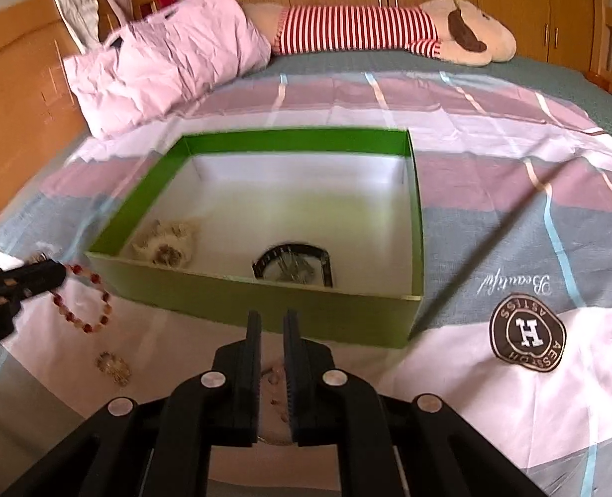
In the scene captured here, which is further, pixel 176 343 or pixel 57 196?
pixel 57 196

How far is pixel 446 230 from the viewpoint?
29.6cm

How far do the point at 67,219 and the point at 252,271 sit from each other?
361mm

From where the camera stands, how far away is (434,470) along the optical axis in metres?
0.05

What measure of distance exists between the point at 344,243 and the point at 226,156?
7.46 inches

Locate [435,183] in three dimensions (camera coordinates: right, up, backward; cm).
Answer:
(16.0, 7.8, -34.8)

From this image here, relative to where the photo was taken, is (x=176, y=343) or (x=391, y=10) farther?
(x=391, y=10)

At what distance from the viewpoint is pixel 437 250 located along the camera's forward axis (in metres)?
0.28

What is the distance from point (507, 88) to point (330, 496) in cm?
78.9

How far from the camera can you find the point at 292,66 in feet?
2.50

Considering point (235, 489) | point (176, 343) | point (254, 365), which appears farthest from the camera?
point (176, 343)

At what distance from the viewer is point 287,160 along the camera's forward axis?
13.96 inches

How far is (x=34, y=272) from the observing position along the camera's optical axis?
134mm

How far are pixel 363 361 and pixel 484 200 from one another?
242 mm

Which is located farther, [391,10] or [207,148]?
[391,10]

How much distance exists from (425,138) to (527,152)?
18.0cm

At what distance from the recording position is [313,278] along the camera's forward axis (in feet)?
0.88

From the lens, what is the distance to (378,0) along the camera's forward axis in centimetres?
87.1

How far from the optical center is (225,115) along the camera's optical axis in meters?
0.56

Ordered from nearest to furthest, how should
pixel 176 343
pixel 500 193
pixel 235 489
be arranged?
pixel 235 489
pixel 176 343
pixel 500 193

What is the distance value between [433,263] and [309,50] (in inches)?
34.73

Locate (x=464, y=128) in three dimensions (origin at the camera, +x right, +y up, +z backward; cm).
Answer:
(27.1, 19.7, -43.7)

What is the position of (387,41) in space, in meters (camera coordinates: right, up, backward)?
(0.281, 0.656, -0.795)
